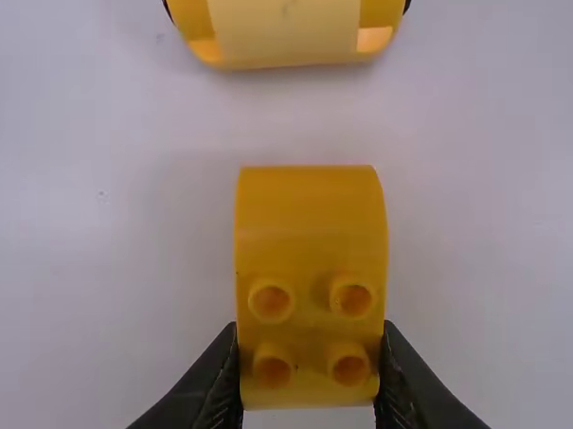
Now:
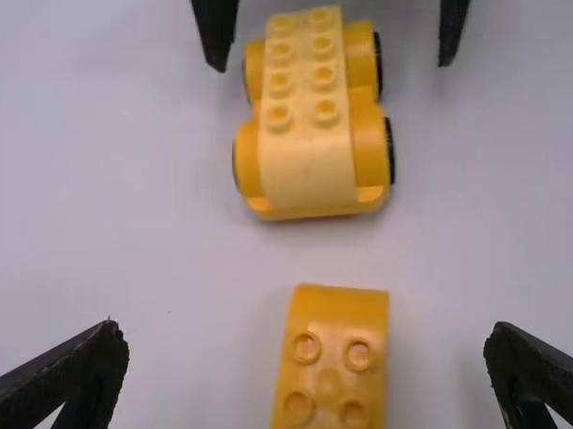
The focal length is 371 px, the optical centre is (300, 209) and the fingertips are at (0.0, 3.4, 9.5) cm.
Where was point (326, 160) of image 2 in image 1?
out of view
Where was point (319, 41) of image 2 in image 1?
out of view
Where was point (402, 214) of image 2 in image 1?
[404, 58]
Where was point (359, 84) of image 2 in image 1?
out of view
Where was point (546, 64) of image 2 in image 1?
out of view
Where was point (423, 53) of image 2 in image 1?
out of view
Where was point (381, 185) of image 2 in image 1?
[390, 25]
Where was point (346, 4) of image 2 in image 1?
out of view
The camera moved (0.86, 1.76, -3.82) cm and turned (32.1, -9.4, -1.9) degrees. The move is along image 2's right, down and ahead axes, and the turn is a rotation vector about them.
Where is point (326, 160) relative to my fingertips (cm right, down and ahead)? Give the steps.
Same point in image 1: out of view, so can't triangulate
Depth ≈ 12.3 cm
Right of the camera = (x - centre x) × depth / focal length = (326 - 300) × 12.3 / 371 = 0.9 cm
Down from the camera = (y - centre y) × depth / focal length = (160 - 209) × 12.3 / 371 = -1.6 cm
Offset = (right, down, depth) - fingertips = (0.9, -1.6, 12.3) - (0.0, 3.4, 9.5) = (0.9, -5.0, 2.8) cm
Would closing now pinch that exact spot? no
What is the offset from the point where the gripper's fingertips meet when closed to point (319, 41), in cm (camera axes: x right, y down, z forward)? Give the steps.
Same point in image 1: out of view, so can't triangulate
Depth ≈ 14.1 cm
Right of the camera = (x - centre x) × depth / focal length = (319 - 300) × 14.1 / 371 = 0.7 cm
Down from the camera = (y - centre y) × depth / focal length = (41 - 209) × 14.1 / 371 = -6.4 cm
Offset = (right, down, depth) - fingertips = (0.7, -6.4, 14.1) - (0.0, 3.4, 9.5) = (0.7, -9.8, 4.6) cm
Would closing now pinch that exact spot? no
